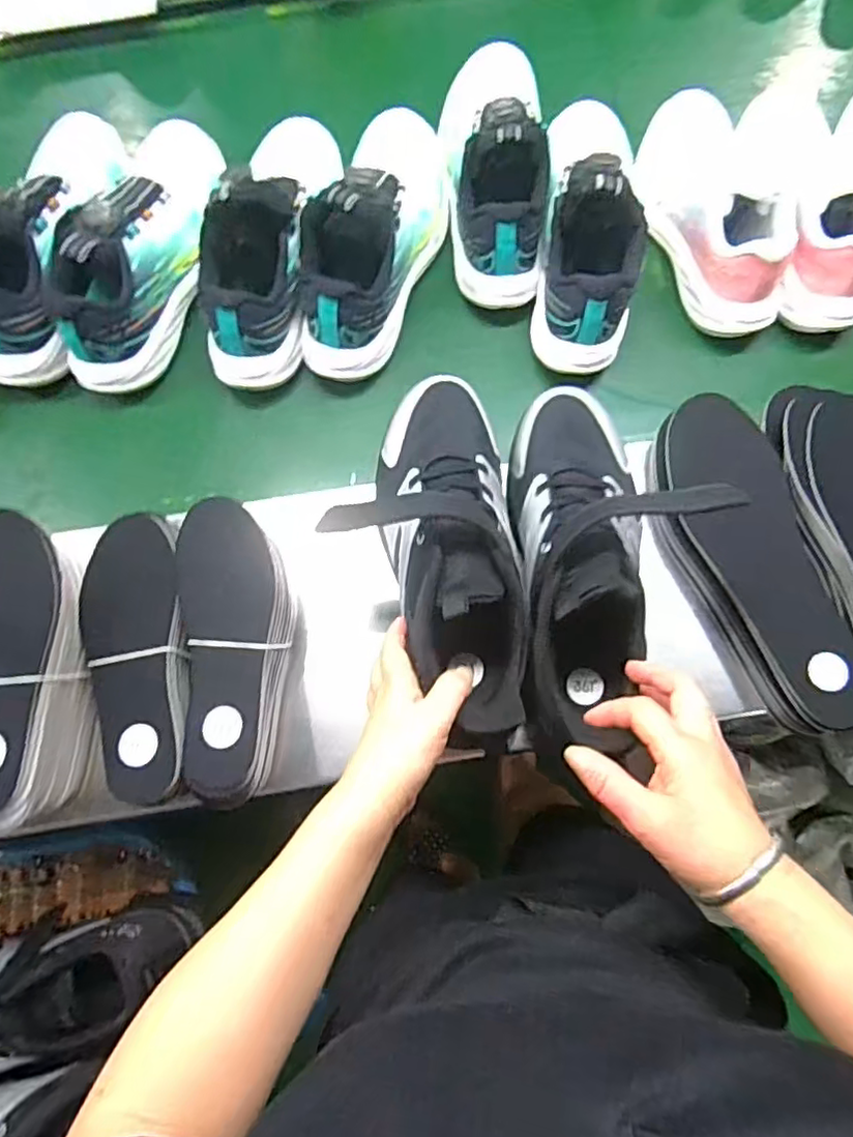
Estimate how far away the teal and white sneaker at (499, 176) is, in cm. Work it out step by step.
Opposite edges: (484, 45), (514, 309)
Real size across the view ≈ 23.5 cm
Apparent size = √((514 − 484)² + (309 − 45)²) = 266 px
Focal length ≈ 650 px
Distance from the camera = focal length × real size ÷ apparent size = 650 × 23.5 ÷ 266 = 57.4 cm
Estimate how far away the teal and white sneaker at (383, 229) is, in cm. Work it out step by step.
Opposite edges: (423, 118), (308, 369)
Real size across the view ≈ 24.0 cm
Apparent size = √((423 − 308)² + (369 − 118)²) = 276 px
Distance from the camera = focal length × real size ÷ apparent size = 650 × 24.0 ÷ 276 = 56.5 cm
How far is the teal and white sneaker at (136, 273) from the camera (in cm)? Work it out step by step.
Opposite edges: (170, 119), (106, 395)
Real size across the view ≈ 25.3 cm
Apparent size = √((170 − 106)² + (395 − 119)²) = 283 px
Distance from the camera = focal length × real size ÷ apparent size = 650 × 25.3 ÷ 283 = 58.1 cm
